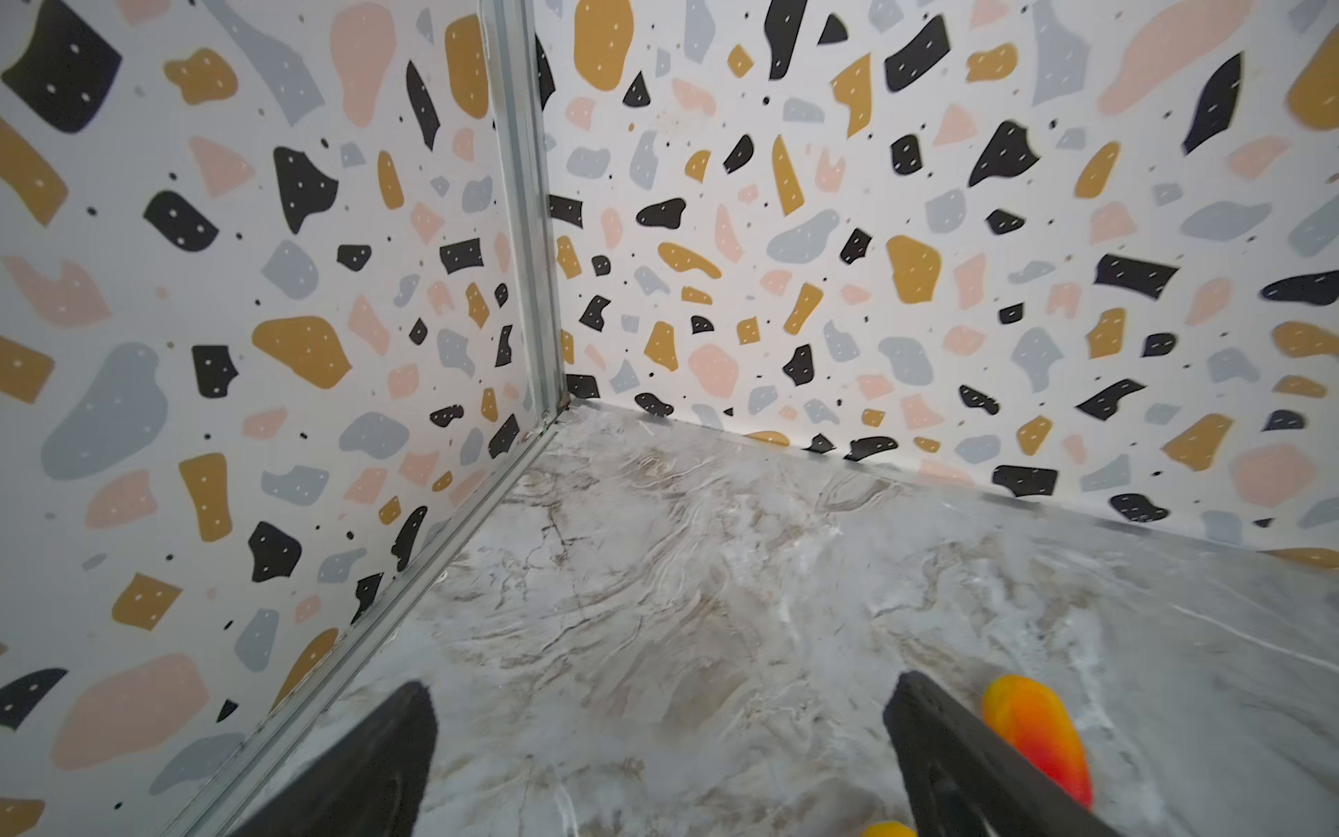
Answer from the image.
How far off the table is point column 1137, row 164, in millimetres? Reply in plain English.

Relative to the table, the height of point column 1137, row 164 is 266 mm.

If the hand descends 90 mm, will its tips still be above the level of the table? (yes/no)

yes

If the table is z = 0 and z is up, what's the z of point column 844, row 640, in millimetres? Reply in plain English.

Measured up from the table, point column 844, row 640 is at 0 mm.

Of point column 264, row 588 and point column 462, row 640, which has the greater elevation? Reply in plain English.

The one that's higher is point column 264, row 588.

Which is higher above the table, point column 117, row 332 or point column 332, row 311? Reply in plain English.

Of point column 117, row 332 and point column 332, row 311, point column 117, row 332 is higher.

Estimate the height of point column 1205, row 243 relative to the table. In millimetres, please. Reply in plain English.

Relative to the table, the height of point column 1205, row 243 is 222 mm.

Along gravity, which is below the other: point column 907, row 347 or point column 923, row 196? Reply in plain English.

The one that's lower is point column 907, row 347.

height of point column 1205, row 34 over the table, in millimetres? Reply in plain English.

Relative to the table, the height of point column 1205, row 34 is 334 mm.

